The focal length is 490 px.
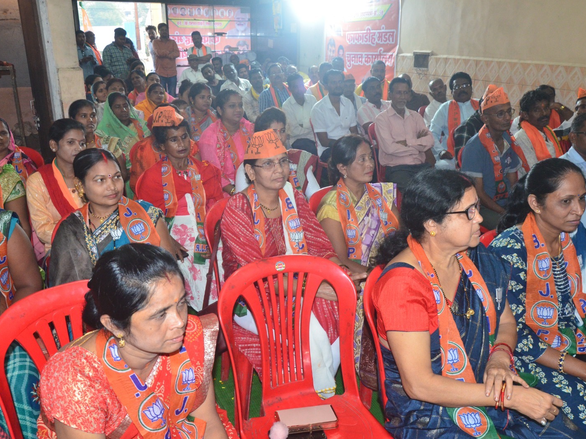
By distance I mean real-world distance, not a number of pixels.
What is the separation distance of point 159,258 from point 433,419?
108 centimetres

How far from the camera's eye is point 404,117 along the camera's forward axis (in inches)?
201

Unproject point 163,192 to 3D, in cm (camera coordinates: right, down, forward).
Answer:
(-97, -20, 362)

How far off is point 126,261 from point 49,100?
15.7 feet

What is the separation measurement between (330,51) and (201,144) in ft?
27.5

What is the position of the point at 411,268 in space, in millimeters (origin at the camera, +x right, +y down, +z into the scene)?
(415, 169, 1690)

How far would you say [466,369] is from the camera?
1.71 m

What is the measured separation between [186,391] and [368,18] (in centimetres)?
1009

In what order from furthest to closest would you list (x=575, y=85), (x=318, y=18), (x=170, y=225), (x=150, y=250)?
1. (x=318, y=18)
2. (x=575, y=85)
3. (x=170, y=225)
4. (x=150, y=250)

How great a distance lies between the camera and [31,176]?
320 cm

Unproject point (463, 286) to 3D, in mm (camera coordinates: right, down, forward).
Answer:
(646, 254, 1831)

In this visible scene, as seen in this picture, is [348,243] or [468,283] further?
[348,243]

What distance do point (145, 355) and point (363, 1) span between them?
1037cm

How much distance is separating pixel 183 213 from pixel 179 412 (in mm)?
2289

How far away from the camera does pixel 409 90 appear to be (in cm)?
532

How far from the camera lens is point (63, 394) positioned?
1228 millimetres

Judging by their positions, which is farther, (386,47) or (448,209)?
(386,47)

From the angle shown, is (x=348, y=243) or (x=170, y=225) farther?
(x=170, y=225)

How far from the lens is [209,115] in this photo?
569 centimetres

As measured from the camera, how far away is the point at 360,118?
243 inches

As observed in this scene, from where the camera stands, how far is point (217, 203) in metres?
2.91

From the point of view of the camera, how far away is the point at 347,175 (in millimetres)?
2961

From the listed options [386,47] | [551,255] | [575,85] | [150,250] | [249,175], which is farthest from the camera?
[386,47]
